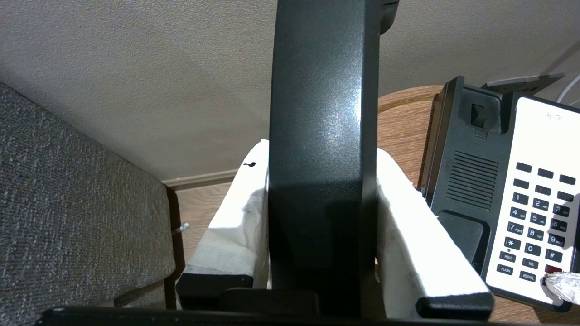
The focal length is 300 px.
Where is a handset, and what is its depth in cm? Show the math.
Location: (321, 150)
Edges: (270, 149), (375, 159)
Size in pixels = sqrt((375 - 270)**2 + (159 - 149)**2) = 105 px
Real size ~ 3.3 cm
Distance from the camera = focal length * real size / size in pixels = 300 * 3.3 / 105 = 9.4 cm
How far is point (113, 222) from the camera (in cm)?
50.6
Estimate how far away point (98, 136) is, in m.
0.530
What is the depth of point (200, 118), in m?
0.536
